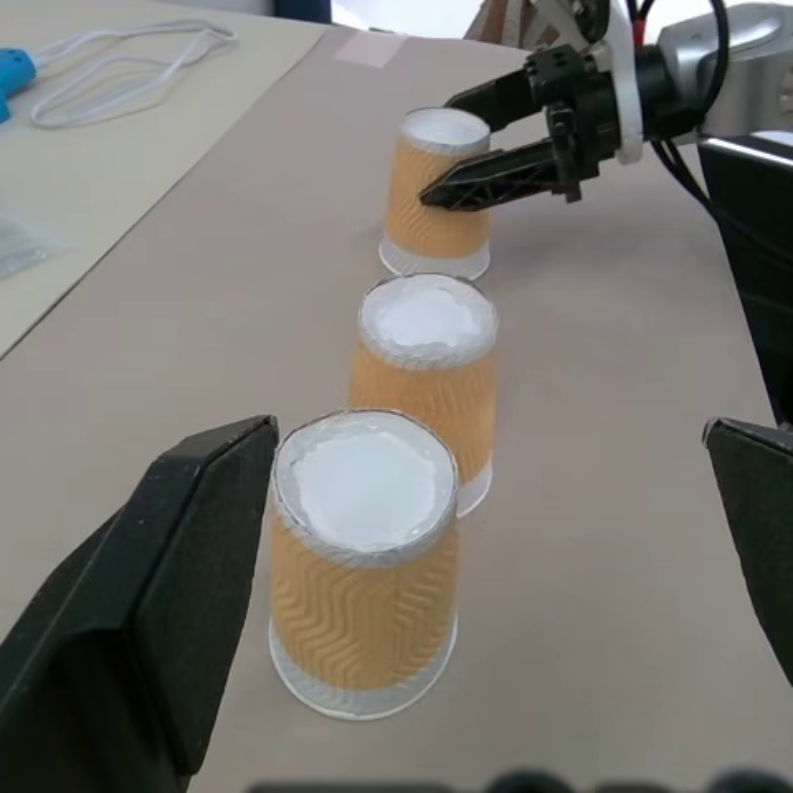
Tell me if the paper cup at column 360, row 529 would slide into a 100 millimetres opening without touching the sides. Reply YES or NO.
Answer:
YES.
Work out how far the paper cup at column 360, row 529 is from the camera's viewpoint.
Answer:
164 millimetres.
